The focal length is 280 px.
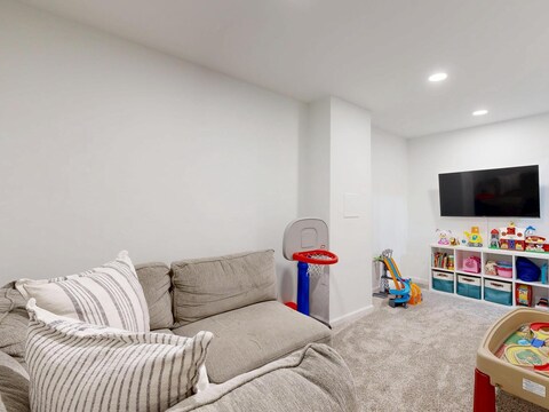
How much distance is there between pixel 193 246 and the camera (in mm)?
2453

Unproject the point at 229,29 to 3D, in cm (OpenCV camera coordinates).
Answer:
(-31, -123, 197)

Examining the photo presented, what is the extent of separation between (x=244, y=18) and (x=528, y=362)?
2654 millimetres

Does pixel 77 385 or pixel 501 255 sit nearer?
pixel 77 385

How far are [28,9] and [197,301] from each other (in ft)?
6.92

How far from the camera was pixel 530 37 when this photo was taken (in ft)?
6.08

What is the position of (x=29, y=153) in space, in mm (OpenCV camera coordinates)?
(-1489, -318, 1816)

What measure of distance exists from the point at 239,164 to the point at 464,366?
2.59m

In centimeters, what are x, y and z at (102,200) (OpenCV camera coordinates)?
(-120, -4, 205)

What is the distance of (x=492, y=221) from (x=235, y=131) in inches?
150

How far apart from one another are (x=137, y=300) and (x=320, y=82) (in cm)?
239

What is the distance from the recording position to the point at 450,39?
6.33 feet

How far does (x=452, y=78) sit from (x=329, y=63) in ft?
3.95

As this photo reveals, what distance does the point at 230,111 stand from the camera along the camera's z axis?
2.67m

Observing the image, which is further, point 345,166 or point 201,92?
point 345,166

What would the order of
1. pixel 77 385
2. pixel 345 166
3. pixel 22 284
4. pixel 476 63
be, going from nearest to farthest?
pixel 77 385, pixel 22 284, pixel 476 63, pixel 345 166

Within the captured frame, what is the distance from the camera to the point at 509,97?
2893mm

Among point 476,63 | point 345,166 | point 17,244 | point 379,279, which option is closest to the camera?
point 17,244

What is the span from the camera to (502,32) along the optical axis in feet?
5.97

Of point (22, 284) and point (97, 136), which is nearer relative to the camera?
point (22, 284)

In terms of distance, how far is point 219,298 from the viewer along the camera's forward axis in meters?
2.04

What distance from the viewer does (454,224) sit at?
4204 millimetres

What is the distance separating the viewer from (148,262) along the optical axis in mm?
2137
